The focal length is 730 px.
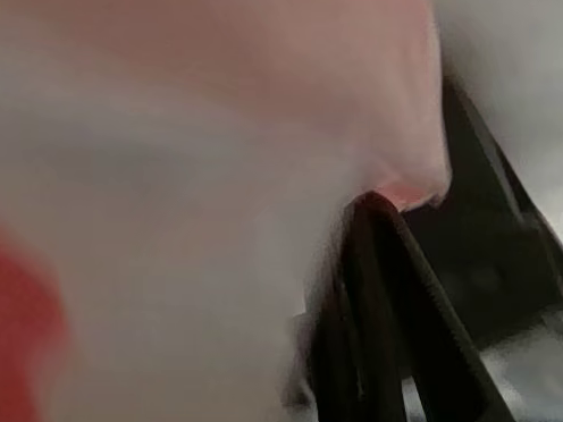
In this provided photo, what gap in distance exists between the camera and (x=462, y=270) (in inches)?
14.36

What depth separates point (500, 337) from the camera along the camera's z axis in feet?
1.16

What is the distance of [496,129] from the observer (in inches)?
26.09

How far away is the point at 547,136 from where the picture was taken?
705mm
